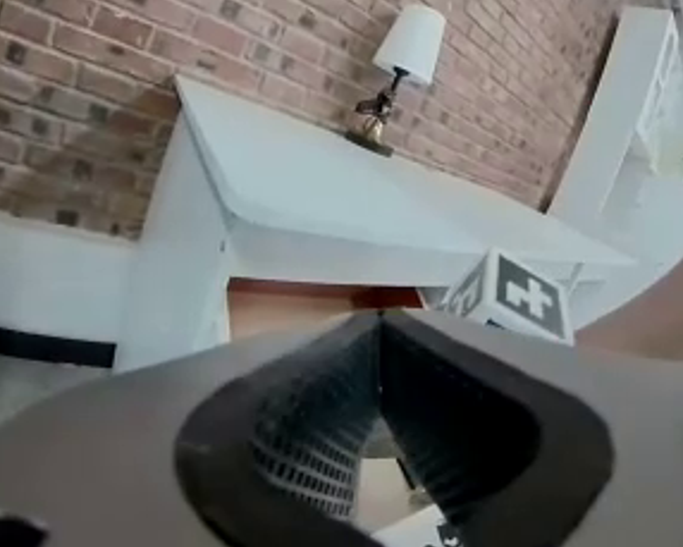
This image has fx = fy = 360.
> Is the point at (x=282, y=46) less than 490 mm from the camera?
no
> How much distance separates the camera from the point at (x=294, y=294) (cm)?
About 52.9 cm.
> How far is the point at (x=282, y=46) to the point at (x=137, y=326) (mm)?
That's roughly 653 mm.
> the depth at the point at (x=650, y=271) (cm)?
138.7 cm, roughly.
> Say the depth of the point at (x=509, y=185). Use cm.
Estimated at 148.5 cm.
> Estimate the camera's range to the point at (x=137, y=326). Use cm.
I'd say 65.7 cm.
